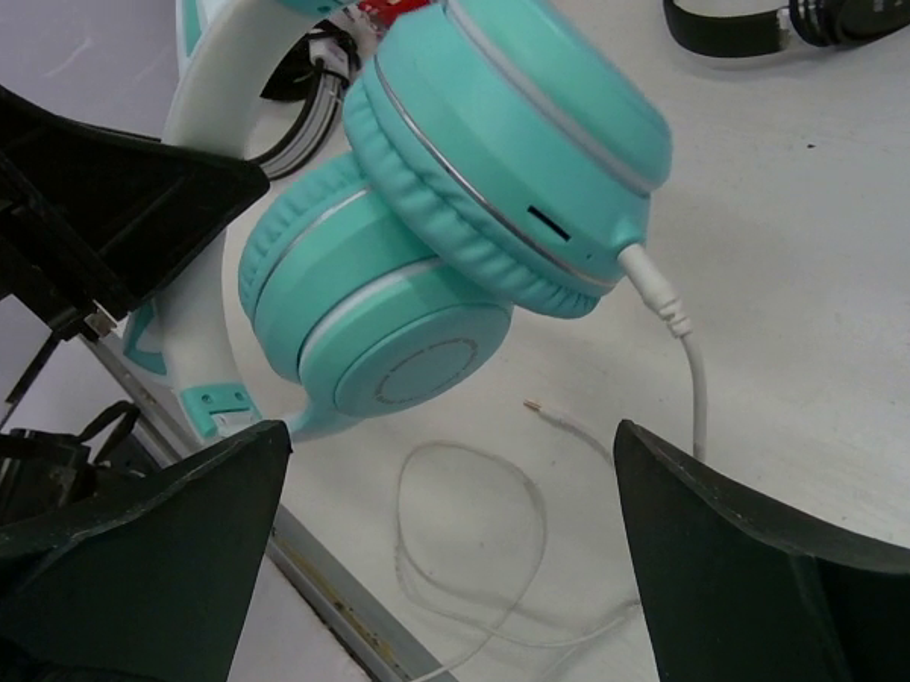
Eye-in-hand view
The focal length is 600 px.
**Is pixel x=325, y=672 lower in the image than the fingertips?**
Yep.

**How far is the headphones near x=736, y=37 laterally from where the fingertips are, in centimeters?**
It comes to 16.4 centimeters right.

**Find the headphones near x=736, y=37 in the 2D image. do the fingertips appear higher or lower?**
In the 2D image, the fingertips appear lower than the headphones near x=736, y=37.

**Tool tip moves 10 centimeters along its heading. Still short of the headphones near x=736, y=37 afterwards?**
Yep.

